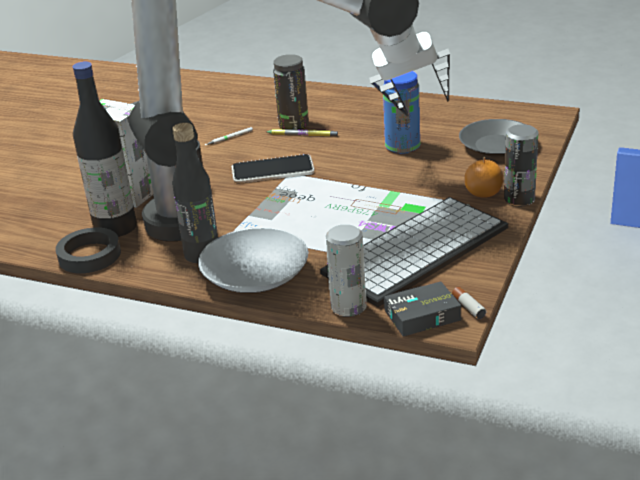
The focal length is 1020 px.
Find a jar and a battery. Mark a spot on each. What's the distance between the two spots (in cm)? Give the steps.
Jar: at (398, 122), depth ≈ 189.9 cm
Battery: at (469, 303), depth ≈ 149.4 cm
Difference in the image plane ≈ 32.0 cm
Depth difference = 189.9 - 149.4 = 40.5 cm
Straight-line distance = sqrt(difference in the image plane^2 + depth difference^2) = sqrt(32.0^2 + 40.5^2) = 51.6 cm
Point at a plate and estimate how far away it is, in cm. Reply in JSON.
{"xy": [487, 136], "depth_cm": 196.7}
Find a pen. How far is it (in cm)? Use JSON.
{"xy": [303, 133], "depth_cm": 202.7}
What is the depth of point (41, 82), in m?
2.36
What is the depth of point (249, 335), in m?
2.98
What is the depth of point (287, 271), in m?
1.62
